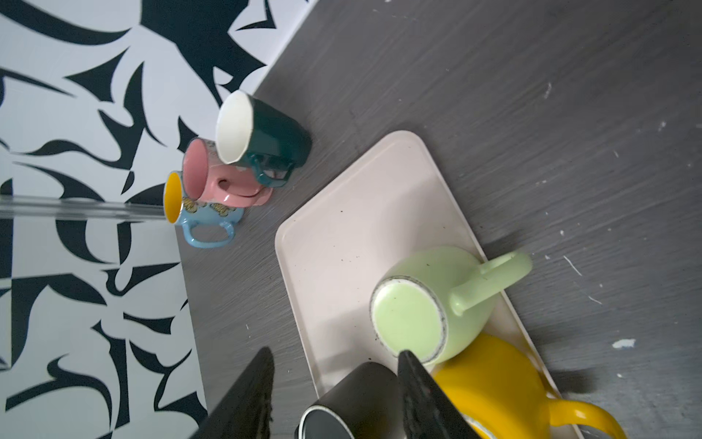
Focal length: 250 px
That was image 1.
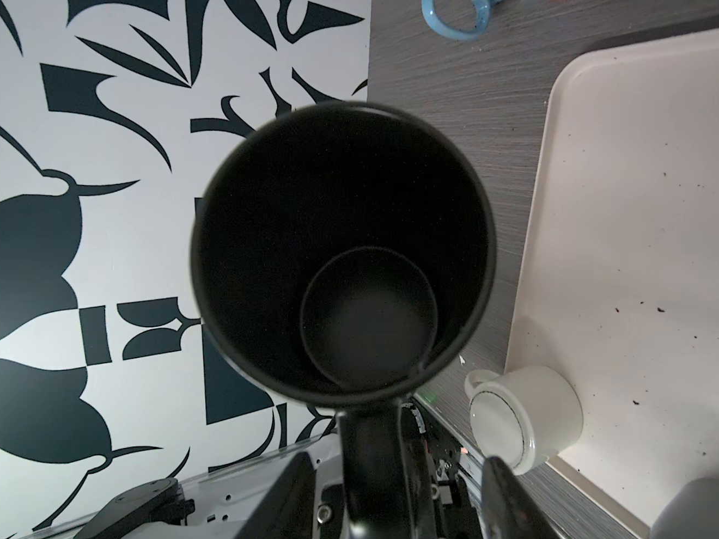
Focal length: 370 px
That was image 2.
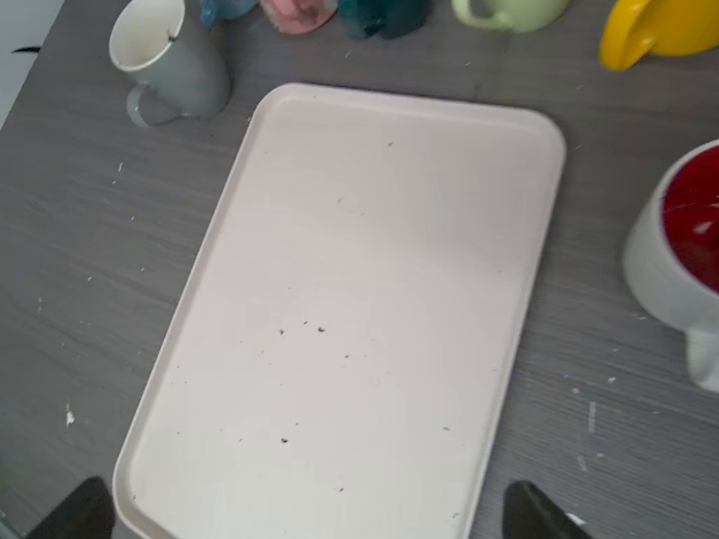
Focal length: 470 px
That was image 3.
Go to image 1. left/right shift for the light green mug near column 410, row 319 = right 5.4 cm
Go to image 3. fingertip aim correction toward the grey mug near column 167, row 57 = left 11.3 cm; up 3.6 cm
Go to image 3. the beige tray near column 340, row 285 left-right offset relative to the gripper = right 3.1 cm
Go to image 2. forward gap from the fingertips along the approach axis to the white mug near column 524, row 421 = 17.4 cm
